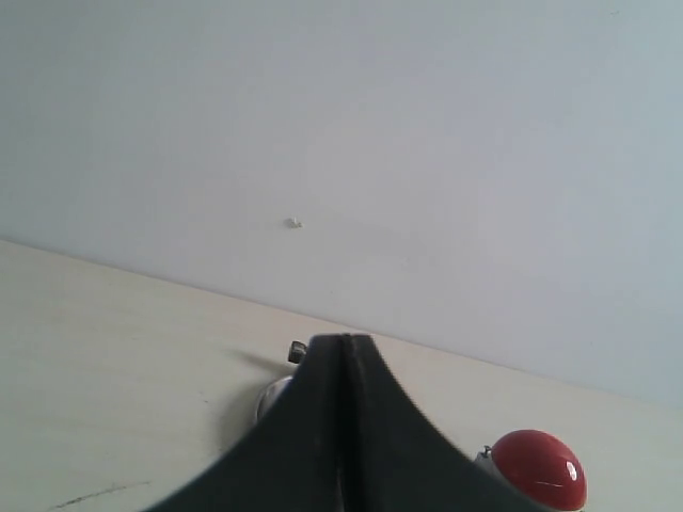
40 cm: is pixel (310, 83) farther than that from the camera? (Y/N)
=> Y
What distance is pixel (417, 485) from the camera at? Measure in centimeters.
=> approximately 6.3 cm
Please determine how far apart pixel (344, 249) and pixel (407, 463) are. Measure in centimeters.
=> approximately 63.7 cm
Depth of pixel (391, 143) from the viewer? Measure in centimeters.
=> approximately 66.0 cm
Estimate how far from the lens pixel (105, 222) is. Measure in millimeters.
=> approximately 636 mm
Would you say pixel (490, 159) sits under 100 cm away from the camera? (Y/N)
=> Y
